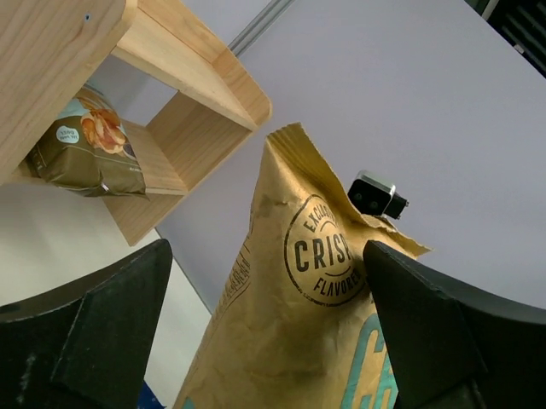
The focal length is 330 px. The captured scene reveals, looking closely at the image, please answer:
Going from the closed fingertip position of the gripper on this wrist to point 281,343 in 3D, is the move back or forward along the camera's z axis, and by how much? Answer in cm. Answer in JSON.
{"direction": "back", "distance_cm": 2.7}

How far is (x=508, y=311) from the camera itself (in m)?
0.072

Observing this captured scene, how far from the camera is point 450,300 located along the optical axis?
0.269 ft

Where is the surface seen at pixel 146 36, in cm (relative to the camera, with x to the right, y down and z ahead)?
(-17.7, -23.7, 45.5)

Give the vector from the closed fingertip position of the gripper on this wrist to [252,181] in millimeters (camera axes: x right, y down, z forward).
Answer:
(-59, -89, 760)

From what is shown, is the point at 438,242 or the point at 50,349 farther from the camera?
the point at 438,242

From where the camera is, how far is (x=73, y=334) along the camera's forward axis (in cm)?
7.6

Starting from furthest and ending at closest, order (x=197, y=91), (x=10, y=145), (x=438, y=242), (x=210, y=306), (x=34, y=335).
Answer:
(x=210, y=306)
(x=438, y=242)
(x=197, y=91)
(x=10, y=145)
(x=34, y=335)

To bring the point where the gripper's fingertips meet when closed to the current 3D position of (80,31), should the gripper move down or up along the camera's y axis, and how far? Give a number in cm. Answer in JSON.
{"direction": "up", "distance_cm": 20.5}

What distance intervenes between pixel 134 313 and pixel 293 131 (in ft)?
0.280

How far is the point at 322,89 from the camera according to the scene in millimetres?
832

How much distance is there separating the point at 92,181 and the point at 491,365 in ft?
1.579

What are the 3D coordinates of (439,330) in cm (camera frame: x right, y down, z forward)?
(4.3, 3.2, 8.6)

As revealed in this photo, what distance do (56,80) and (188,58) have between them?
271 millimetres

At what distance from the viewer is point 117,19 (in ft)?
1.076

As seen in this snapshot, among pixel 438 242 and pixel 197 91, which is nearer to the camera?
pixel 197 91

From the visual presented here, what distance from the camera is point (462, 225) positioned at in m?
0.744

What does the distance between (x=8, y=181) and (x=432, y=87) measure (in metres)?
0.805

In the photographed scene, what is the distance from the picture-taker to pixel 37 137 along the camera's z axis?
1.247ft

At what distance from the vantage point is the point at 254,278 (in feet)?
0.428

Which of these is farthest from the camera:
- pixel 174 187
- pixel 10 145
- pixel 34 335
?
pixel 174 187

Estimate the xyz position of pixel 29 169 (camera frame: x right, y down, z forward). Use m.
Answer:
(-0.315, -0.048, 0.423)

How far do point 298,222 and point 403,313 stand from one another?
0.047m

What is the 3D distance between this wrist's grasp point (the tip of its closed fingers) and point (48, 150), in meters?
0.388

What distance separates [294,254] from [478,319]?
0.214 feet

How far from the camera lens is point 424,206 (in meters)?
0.768
